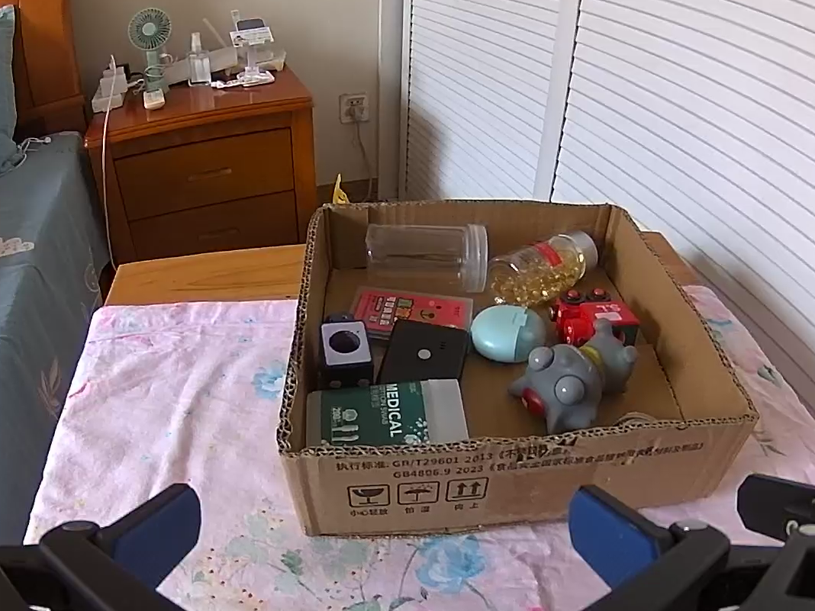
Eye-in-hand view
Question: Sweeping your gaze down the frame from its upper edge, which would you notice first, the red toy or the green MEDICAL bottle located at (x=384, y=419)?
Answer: the red toy

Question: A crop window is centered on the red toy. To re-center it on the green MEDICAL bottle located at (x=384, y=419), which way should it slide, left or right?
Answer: left

